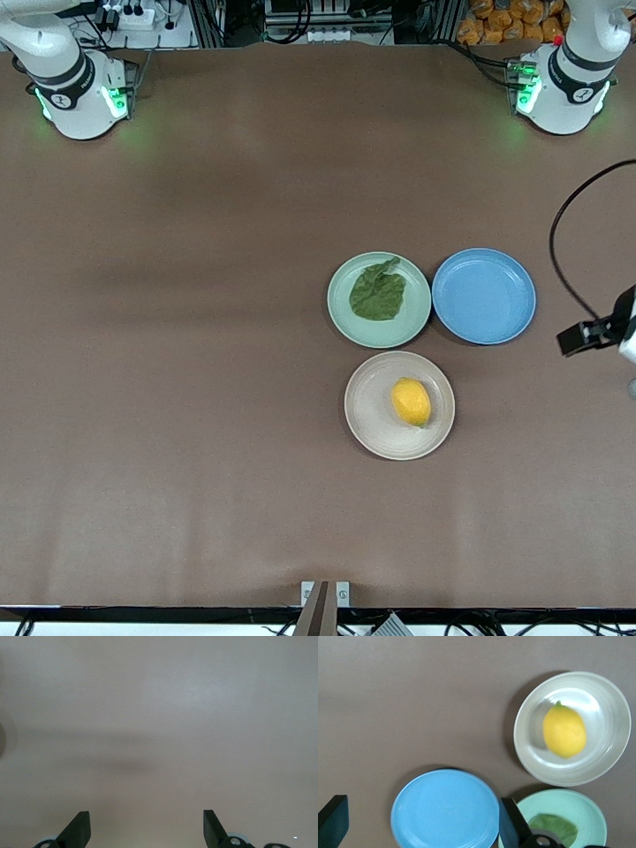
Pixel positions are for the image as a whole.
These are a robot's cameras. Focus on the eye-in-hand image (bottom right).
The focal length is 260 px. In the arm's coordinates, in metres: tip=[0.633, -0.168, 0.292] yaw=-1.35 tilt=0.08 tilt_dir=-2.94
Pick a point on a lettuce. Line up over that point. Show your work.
Lettuce: pixel (555, 827)
Spot straight below the gripper: (434, 720)
Gap right in the picture ≈ 0.223 m
Gap up in the picture ≈ -0.207 m
Picture right, in the arm's axes = (cos(yaw), sin(yaw)) = (cos(-1.35), sin(-1.35)) = (0.219, -0.976)
Picture up, in the arm's axes = (-sin(yaw), cos(yaw)) = (0.976, 0.219)
Move = gap right × picture right + gap up × picture up = 0.223 × (0.219, -0.976) + (-0.207) × (0.976, 0.219) = (-0.153, -0.263) m
Target = tip + move = (0.633, -0.168) + (-0.153, -0.263) = (0.480, -0.431) m
Distance to move = √((-0.153)² + (-0.263)²) = 0.304 m
Lined up to begin with (within 0.02 m)? 0.304 ≥ 0.02, so no
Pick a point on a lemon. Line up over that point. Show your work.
Lemon: pixel (564, 731)
Spot straight below the gripper: (434, 720)
Gap right in the picture ≈ 0.202 m
Gap up in the picture ≈ -0.009 m
Picture right, in the arm's axes = (cos(yaw), sin(yaw)) = (cos(-1.35), sin(-1.35)) = (0.219, -0.976)
Picture up, in the arm's axes = (-sin(yaw), cos(yaw)) = (0.976, 0.219)
Move = gap right × picture right + gap up × picture up = 0.202 × (0.219, -0.976) + (-0.009) × (0.976, 0.219) = (0.035, -0.199) m
Target = tip + move = (0.633, -0.168) + (0.035, -0.199) = (0.668, -0.367) m
Distance to move = √(0.035² + (-0.199)²) = 0.202 m
Lined up to begin with (within 0.02 m)? 0.202 ≥ 0.02, so no
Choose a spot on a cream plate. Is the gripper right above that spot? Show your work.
Cream plate: pixel (608, 748)
Spot straight below the gripper: (434, 720)
Gap right in the picture ≈ 0.303 m
Gap up in the picture ≈ -0.054 m
Picture right, in the arm's axes = (cos(yaw), sin(yaw)) = (cos(-1.35), sin(-1.35)) = (0.219, -0.976)
Picture up, in the arm's axes = (-sin(yaw), cos(yaw)) = (0.976, 0.219)
Move = gap right × picture right + gap up × picture up = 0.303 × (0.219, -0.976) + (-0.054) × (0.976, 0.219) = (0.014, -0.308) m
Target = tip + move = (0.633, -0.168) + (0.014, -0.308) = (0.647, -0.476) m
Distance to move = √(0.014² + (-0.308)²) = 0.308 m
Lined up (within 0.02 m)? 0.308 ≥ 0.02, so no
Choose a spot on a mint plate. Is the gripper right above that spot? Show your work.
Mint plate: pixel (589, 809)
Spot straight below the gripper: (434, 720)
Gap right in the picture ≈ 0.279 m
Gap up in the picture ≈ -0.167 m
Picture right, in the arm's axes = (cos(yaw), sin(yaw)) = (cos(-1.35), sin(-1.35)) = (0.219, -0.976)
Picture up, in the arm's axes = (-sin(yaw), cos(yaw)) = (0.976, 0.219)
Move = gap right × picture right + gap up × picture up = 0.279 × (0.219, -0.976) + (-0.167) × (0.976, 0.219) = (-0.102, -0.309) m
Target = tip + move = (0.633, -0.168) + (-0.102, -0.309) = (0.531, -0.477) m
Distance to move = √((-0.102)² + (-0.309)²) = 0.325 m
Lined up (within 0.02 m)? 0.325 ≥ 0.02, so no
